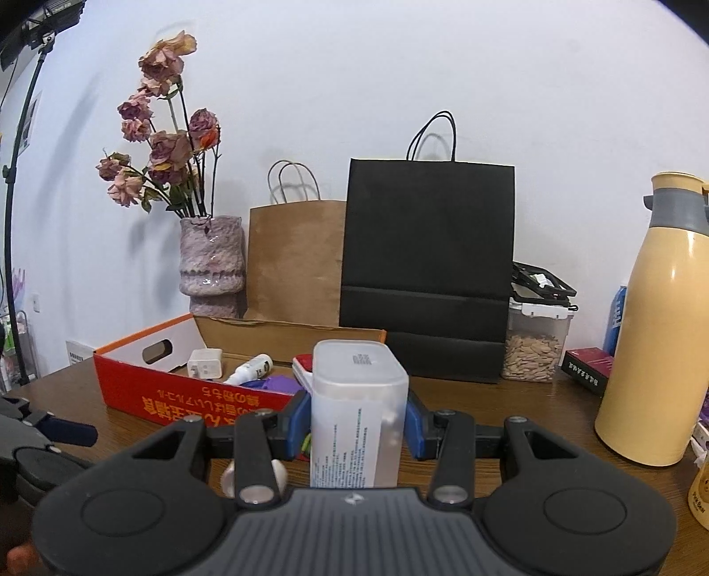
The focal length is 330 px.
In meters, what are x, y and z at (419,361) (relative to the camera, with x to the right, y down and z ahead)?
(0.095, 0.062, 0.485)

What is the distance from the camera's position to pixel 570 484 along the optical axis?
0.168 ft

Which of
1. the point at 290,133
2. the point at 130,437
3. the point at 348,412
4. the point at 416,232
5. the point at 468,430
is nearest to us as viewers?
the point at 468,430

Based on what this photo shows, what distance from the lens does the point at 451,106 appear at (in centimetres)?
49.0

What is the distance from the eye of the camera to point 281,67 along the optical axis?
1.784 feet

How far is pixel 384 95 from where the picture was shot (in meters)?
0.515

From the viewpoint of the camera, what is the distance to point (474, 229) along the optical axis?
43.3cm

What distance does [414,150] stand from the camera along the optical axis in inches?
20.80

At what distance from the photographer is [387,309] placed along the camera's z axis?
48.8 centimetres

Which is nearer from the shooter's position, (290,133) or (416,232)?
(416,232)

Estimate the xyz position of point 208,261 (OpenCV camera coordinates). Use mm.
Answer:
(-265, -107, 548)

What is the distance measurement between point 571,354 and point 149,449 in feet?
1.888

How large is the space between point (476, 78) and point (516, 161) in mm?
182

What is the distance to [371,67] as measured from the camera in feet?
1.654

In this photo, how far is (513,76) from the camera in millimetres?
441

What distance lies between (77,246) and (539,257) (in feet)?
4.428

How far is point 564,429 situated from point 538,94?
1.887 feet

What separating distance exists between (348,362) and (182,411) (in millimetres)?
246

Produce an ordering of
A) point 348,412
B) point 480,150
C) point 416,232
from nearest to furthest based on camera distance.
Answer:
1. point 348,412
2. point 416,232
3. point 480,150

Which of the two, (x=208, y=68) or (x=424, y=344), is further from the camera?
(x=208, y=68)

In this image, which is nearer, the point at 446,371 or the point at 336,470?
the point at 336,470

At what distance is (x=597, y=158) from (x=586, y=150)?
26mm

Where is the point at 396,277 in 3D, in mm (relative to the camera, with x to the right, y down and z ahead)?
(60, -62, 478)
